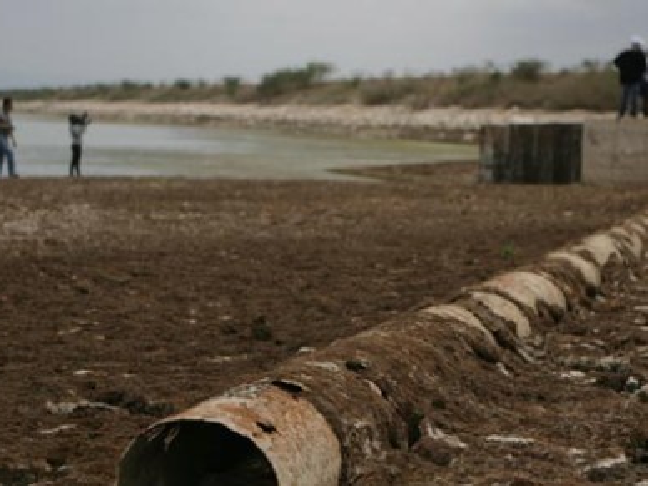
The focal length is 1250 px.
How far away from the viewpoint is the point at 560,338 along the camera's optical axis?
288 inches

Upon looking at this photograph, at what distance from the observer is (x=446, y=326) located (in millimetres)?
6027

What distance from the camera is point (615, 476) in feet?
14.4

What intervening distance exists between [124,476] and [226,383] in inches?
95.1

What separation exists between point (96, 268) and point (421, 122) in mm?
49924

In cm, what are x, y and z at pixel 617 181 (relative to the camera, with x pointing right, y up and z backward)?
(538, 113, -2288)

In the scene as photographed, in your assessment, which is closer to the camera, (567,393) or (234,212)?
(567,393)

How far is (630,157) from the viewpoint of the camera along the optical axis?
896 inches

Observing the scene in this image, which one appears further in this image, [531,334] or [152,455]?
[531,334]

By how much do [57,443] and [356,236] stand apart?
28.6ft

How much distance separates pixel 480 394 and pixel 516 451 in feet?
2.88

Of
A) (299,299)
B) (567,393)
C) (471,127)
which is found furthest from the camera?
(471,127)

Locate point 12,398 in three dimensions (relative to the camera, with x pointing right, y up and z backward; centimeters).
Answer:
(-144, -72, -584)

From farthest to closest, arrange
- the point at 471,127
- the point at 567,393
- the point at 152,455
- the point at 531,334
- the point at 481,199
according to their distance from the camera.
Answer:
the point at 471,127
the point at 481,199
the point at 531,334
the point at 567,393
the point at 152,455

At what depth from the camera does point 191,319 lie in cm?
822

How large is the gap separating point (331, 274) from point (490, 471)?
19.9ft

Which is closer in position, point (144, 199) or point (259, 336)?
point (259, 336)

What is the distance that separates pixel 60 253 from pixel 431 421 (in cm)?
727

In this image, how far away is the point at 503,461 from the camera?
15.0ft

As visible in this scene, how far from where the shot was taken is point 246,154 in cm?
3691

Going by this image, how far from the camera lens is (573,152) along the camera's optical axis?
76.1 feet

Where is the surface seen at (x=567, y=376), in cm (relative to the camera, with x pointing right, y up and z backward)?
(122, -67, -627)

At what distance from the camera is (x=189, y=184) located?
69.2ft
